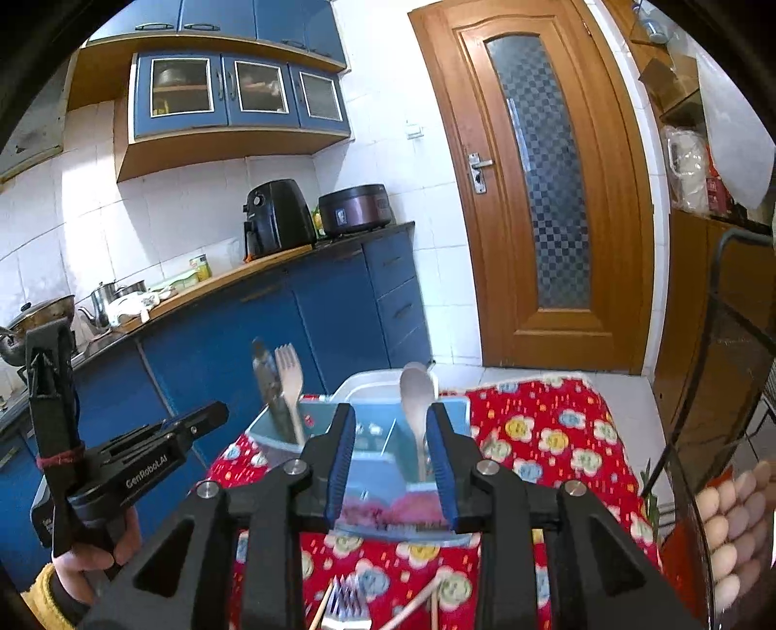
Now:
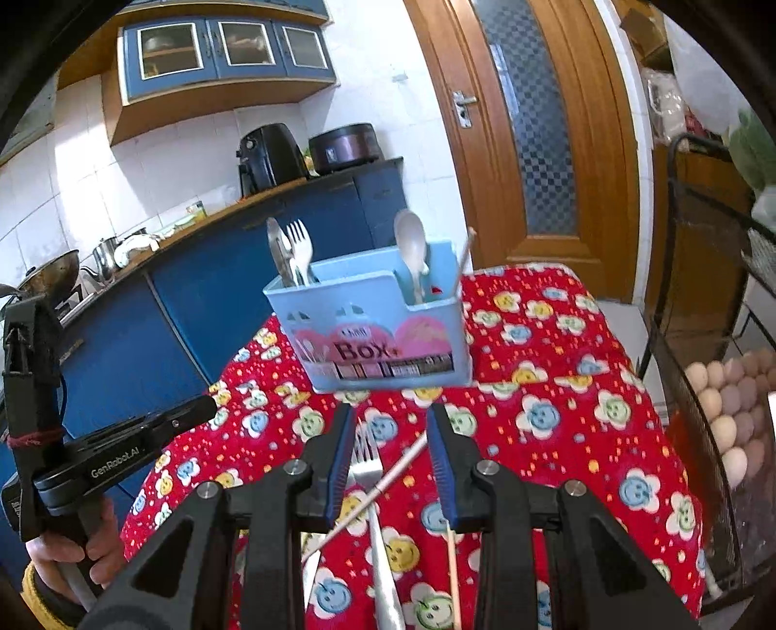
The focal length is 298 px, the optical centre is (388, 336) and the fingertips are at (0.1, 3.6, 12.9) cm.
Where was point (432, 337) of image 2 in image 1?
[431, 508]
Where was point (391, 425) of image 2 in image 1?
[382, 580]
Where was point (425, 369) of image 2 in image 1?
[423, 528]
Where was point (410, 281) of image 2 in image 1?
[412, 436]
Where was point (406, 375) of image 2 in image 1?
[401, 531]
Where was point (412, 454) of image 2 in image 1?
[403, 615]
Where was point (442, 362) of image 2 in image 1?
[441, 526]
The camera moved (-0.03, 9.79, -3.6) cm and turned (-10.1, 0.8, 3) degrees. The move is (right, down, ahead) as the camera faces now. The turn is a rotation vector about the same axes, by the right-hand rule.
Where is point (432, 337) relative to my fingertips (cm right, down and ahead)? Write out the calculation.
Match in image 1: (431, 508)
Lens distortion: too large to triangulate
Depth by eye ≈ 26.9 cm
Right of the camera = (x - centre x) × depth / focal length = (432 - 388) × 26.9 / 298 = 4.0 cm
Down from the camera = (y - centre y) × depth / focal length = (337 - 336) × 26.9 / 298 = 0.1 cm
From the fingertips = (right, down, depth) - fingertips = (4.0, 0.1, 26.9) - (0.1, 3.6, 12.9) = (3.9, -3.5, 14.0) cm
Between the fingers? no
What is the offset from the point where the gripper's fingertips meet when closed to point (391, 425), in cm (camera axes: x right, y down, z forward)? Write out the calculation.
Match in image 1: (382, 580)
Lens distortion: too large to triangulate
Depth by eye ≈ 27.5 cm
Right of the camera ≈ 0.2 cm
Down from the camera ≈ 8.5 cm
From the fingertips = (right, down, depth) - fingertips = (0.2, 8.5, 27.5) - (0.1, 3.6, 12.9) = (0.1, 4.9, 14.6) cm
Between the fingers? no
